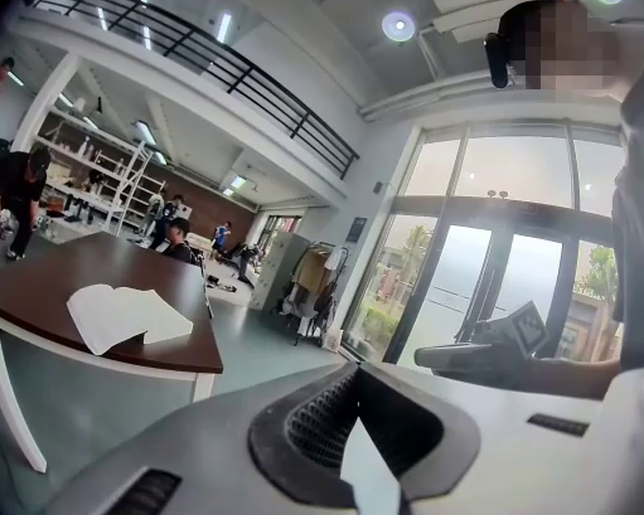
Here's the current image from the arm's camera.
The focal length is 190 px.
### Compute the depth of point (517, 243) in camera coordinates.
The depth is 148.1cm.

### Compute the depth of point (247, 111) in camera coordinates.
The depth is 240.1cm.

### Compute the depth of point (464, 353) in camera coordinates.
The depth is 17.8cm.

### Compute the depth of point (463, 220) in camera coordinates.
The depth is 207.6cm.

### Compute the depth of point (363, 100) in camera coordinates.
The depth is 365.5cm.

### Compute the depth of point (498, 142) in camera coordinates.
The depth is 196.2cm.

